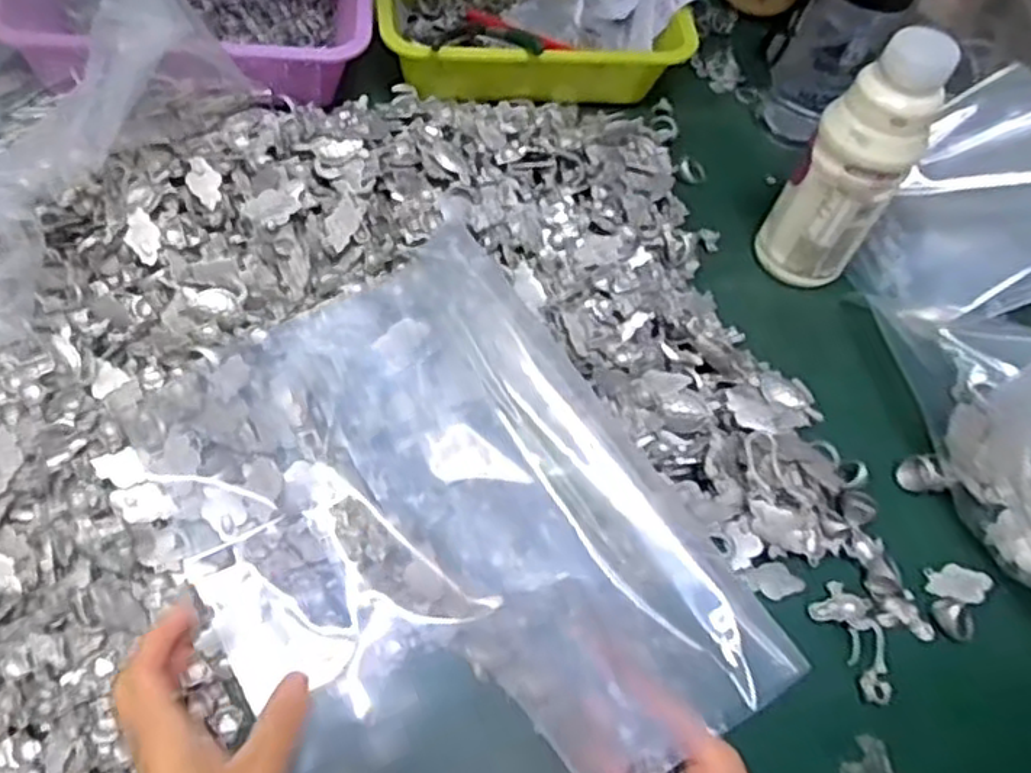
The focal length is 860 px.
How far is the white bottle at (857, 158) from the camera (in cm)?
60.7
